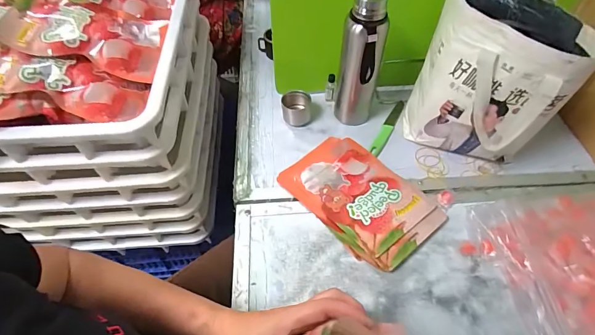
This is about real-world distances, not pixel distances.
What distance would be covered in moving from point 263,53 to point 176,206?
0.443 metres

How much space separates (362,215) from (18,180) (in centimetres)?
56.0

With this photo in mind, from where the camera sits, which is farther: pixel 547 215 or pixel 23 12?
pixel 547 215

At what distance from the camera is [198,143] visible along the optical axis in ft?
2.271

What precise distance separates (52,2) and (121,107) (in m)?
0.220

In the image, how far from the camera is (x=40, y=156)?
515 millimetres

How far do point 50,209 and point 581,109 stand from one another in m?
1.008

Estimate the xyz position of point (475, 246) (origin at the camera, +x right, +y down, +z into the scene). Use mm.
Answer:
(281, 125, 547)

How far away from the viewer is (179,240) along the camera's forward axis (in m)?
0.768

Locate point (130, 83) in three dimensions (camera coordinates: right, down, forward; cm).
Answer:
(-26.0, -13.1, 54.3)

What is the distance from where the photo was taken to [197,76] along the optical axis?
0.747 m

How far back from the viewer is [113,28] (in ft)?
1.852

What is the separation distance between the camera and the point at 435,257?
56.1cm

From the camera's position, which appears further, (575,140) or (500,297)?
(575,140)

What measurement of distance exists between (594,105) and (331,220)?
1.816 ft

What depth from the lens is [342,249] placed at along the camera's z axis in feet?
1.865

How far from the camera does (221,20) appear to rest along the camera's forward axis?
1070 millimetres

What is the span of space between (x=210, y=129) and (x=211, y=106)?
0.059 meters

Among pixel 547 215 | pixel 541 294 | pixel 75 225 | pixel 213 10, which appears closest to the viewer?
pixel 541 294

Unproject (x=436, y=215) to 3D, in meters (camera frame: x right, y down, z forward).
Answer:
(0.235, 0.082, 0.588)

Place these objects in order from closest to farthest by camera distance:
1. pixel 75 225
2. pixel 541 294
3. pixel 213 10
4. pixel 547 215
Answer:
1. pixel 541 294
2. pixel 547 215
3. pixel 75 225
4. pixel 213 10

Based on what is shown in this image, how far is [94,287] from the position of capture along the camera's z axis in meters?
0.374

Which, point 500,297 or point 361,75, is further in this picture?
point 361,75
